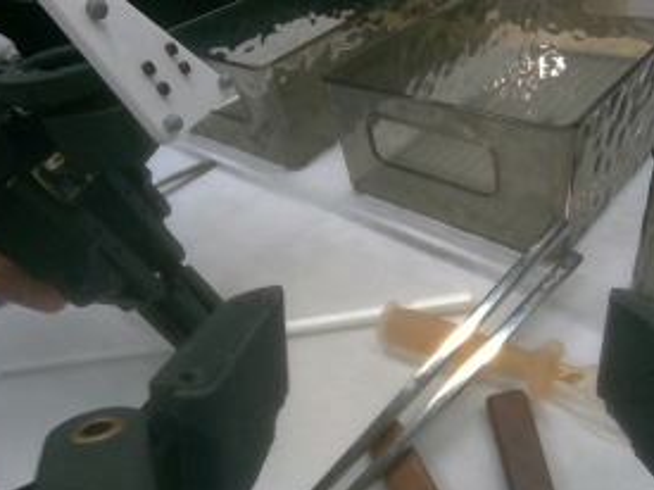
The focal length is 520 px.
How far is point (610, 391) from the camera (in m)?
0.097
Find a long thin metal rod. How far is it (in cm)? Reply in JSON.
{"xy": [555, 231], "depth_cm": 24.6}
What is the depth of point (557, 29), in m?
0.443
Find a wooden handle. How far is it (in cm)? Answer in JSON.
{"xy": [514, 426], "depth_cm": 19.2}
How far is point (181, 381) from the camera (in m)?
0.066
